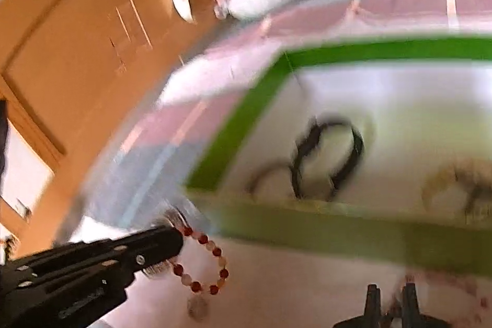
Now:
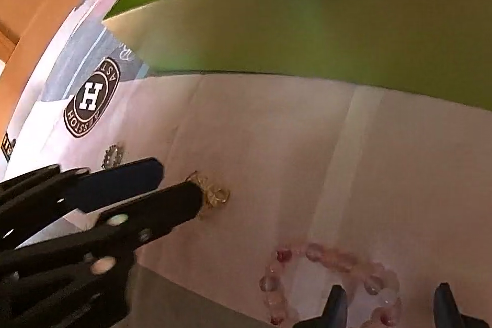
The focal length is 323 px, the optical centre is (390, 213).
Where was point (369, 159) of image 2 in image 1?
hidden
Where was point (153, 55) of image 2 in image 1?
[226, 223]
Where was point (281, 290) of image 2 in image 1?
out of view
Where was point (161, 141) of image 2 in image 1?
[244, 302]
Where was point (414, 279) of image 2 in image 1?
out of view
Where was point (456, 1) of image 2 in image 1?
[484, 230]
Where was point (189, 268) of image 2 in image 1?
out of view
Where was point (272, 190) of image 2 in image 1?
out of view
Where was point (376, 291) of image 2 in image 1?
out of view
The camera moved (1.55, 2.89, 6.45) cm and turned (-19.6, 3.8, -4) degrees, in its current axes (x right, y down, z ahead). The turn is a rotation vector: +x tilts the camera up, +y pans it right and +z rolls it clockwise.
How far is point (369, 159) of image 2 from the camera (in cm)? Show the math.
Same point in image 1: hidden, so can't triangulate
Depth by eye: about 14.8 cm
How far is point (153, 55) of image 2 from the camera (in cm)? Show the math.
Same point in image 1: (226, 223)
Lens distortion: too large to triangulate
Depth by eye: about 16.2 cm
